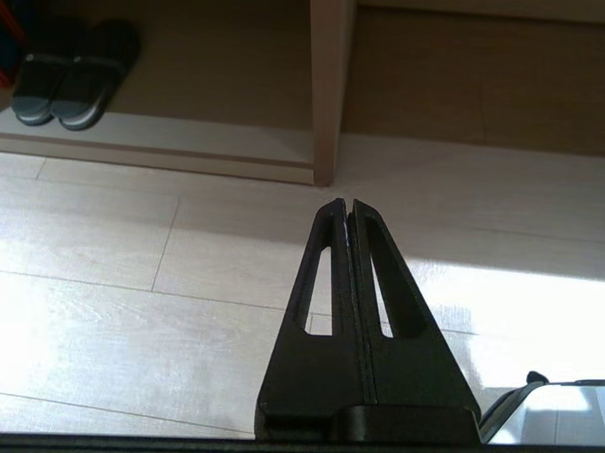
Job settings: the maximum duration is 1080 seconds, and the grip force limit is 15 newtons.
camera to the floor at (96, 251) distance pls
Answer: approximately 77.1 cm
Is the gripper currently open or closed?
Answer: The gripper is closed.
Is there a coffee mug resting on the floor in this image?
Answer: No, there is no coffee mug on the floor.
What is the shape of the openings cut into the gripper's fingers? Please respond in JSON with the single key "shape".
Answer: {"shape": "triangular"}
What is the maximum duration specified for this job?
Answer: The maximum duration specified for this job is 1080 seconds.
